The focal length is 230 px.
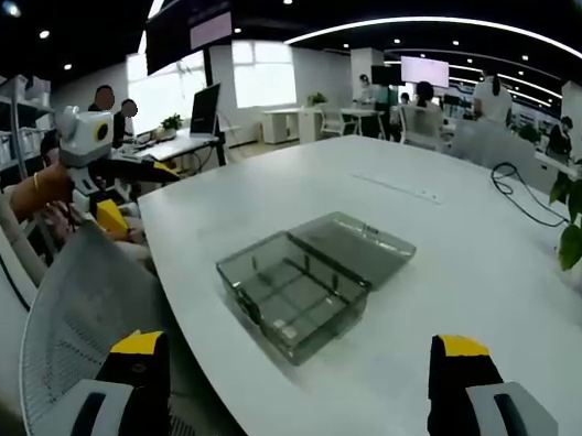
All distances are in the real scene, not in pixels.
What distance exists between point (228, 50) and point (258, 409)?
5.64 m

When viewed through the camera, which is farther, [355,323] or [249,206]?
[249,206]

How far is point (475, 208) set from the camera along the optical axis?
0.45m

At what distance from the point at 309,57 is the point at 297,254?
20.453 feet

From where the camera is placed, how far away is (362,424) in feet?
0.44

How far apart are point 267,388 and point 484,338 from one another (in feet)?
0.84

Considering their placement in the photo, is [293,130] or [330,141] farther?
[293,130]

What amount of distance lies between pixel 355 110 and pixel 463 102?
367.5 cm

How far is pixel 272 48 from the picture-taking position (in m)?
4.45

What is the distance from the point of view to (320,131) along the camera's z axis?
3725 mm

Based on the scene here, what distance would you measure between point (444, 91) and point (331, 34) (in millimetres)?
3125

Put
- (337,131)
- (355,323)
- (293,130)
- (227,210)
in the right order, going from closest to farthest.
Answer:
(355,323) → (227,210) → (337,131) → (293,130)

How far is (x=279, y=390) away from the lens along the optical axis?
0.18m

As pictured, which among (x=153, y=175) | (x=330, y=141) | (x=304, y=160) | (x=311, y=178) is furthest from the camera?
(x=330, y=141)

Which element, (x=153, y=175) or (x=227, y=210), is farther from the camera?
(x=227, y=210)

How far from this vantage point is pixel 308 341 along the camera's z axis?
18.8 cm

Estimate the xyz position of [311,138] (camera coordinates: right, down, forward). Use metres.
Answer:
(0.339, -1.376, 3.833)

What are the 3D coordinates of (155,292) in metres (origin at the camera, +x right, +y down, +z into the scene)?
(-0.213, 0.112, 0.308)

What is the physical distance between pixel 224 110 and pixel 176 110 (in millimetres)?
1034

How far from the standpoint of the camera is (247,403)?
0.539 feet

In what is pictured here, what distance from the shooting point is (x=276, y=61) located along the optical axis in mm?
4603

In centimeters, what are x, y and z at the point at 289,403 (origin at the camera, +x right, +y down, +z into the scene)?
(-0.3, 16.9, 16.3)

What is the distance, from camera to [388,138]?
375.9cm
